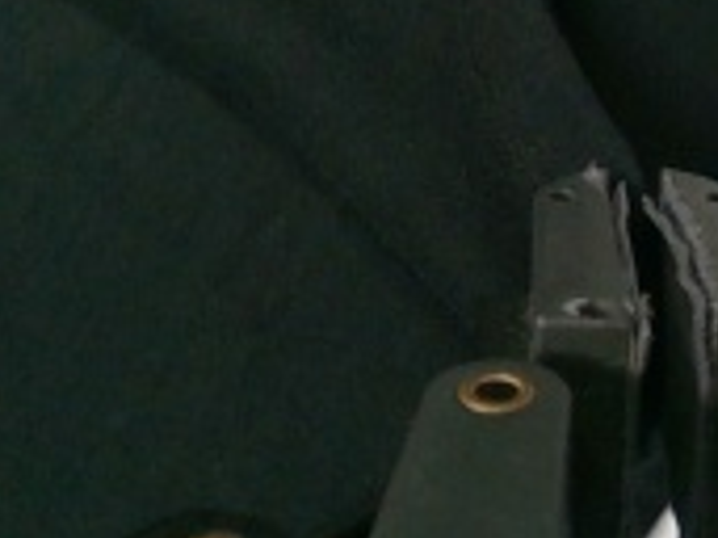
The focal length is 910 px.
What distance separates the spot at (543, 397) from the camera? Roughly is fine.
About 7cm from the camera.
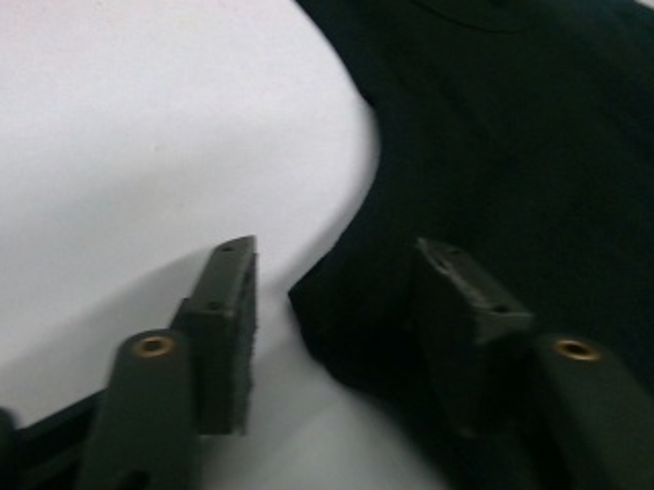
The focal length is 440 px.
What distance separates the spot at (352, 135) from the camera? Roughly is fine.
About 15cm from the camera.
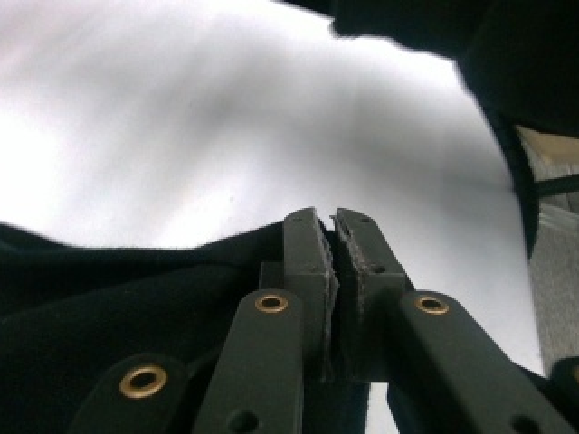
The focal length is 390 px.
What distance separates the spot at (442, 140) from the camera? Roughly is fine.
About 23cm from the camera.
